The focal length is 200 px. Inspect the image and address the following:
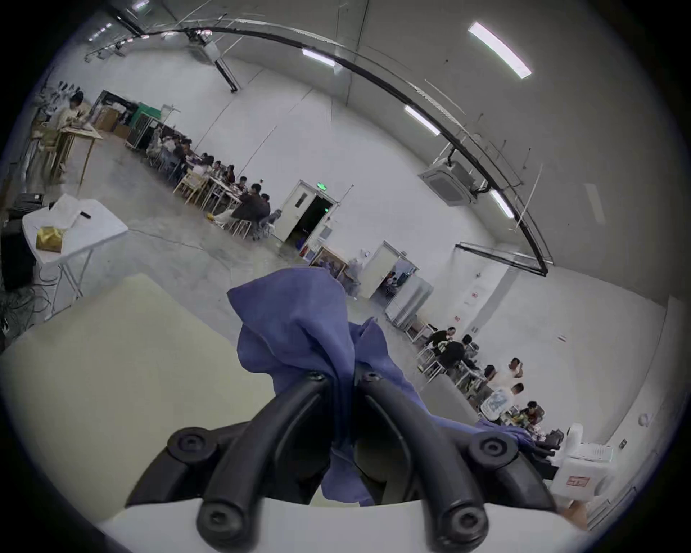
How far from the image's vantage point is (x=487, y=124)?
2.88 m

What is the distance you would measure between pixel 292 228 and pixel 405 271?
436.5 cm

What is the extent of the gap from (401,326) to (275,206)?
582.8cm

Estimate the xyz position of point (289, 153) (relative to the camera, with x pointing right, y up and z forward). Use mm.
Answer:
(-1876, 4158, 5877)

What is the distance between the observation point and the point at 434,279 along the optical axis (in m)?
7.50

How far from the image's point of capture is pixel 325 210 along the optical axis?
22.062ft

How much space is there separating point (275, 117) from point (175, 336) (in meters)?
7.67

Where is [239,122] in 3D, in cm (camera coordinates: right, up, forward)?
(-374.5, 548.6, 523.5)

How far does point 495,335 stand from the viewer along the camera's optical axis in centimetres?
603.3

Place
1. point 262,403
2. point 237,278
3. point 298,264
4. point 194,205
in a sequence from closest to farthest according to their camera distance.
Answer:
point 262,403
point 237,278
point 194,205
point 298,264

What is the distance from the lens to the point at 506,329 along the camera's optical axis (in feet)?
18.86

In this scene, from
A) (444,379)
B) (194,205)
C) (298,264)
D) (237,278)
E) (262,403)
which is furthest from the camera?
(298,264)

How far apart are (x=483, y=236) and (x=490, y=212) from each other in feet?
5.03

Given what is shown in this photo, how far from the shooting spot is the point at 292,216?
6.52 m

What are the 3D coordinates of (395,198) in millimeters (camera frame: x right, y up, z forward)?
(1732, 2745, 6653)

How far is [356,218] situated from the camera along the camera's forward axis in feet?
21.96

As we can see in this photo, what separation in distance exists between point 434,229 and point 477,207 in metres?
1.98

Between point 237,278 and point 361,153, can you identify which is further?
point 361,153

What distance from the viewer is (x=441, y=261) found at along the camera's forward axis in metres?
7.36

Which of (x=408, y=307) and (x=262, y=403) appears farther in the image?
(x=408, y=307)

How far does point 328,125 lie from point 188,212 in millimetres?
5335

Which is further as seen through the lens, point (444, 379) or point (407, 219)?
point (407, 219)

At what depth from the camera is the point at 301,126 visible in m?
5.65
